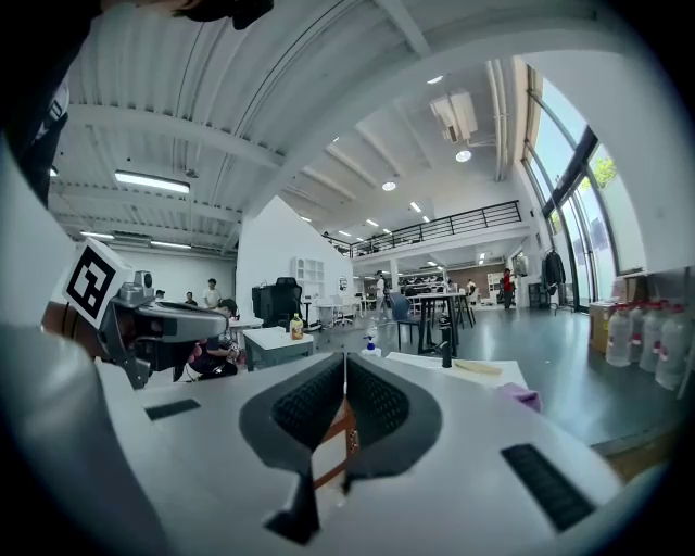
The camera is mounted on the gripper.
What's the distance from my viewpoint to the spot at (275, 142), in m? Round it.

1.55 m

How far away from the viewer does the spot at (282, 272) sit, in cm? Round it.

383 cm

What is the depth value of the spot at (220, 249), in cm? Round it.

449 cm

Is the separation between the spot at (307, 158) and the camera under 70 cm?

no

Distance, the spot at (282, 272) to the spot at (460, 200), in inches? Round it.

262 in

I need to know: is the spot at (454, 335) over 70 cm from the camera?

yes

